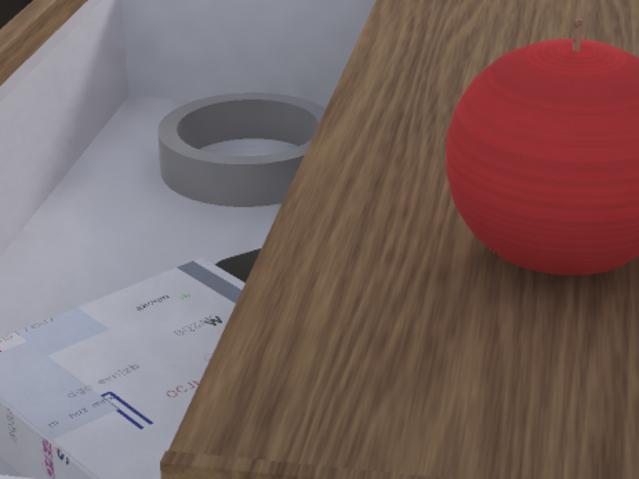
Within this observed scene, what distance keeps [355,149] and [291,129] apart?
0.776 ft

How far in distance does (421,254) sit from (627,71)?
0.315ft

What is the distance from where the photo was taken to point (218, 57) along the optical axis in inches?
33.32

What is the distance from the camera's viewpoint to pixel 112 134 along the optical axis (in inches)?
32.20

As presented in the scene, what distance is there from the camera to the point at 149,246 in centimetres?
69.9

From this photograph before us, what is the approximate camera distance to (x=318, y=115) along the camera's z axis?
2.557 feet

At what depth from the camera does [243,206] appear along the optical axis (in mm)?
735

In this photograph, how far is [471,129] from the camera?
451mm

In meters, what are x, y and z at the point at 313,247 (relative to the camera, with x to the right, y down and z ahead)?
(-0.002, 0.003, 0.495)

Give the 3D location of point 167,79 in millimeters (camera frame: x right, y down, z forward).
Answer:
(-91, -96, 859)

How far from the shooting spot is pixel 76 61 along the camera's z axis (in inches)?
30.44

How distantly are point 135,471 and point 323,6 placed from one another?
0.39 m

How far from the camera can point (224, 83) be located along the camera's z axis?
2.801ft

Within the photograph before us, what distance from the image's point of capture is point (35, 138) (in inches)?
28.46

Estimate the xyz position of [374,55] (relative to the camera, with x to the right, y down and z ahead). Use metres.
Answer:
(0.025, -0.085, 0.659)
